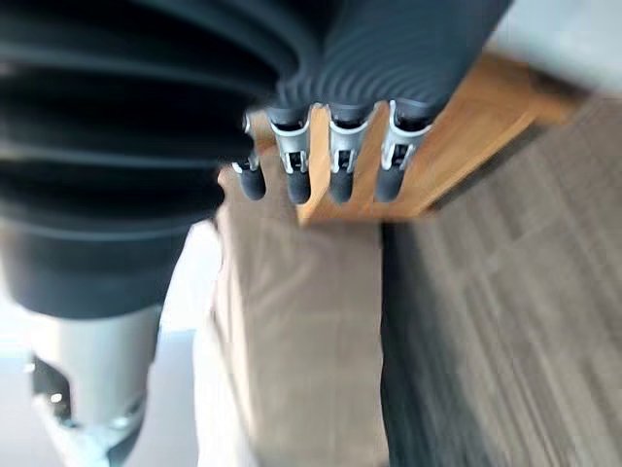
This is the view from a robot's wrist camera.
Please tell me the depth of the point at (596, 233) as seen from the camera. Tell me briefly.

Maybe 53.8 centimetres.

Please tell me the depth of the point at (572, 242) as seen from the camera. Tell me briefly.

Maybe 56.9 centimetres.

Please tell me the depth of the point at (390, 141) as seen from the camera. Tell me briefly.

Maybe 13.1 centimetres.

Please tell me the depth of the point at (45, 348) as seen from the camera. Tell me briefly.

Maybe 9.9 centimetres.

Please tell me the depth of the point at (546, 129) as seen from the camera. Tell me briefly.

Maybe 61.6 centimetres.

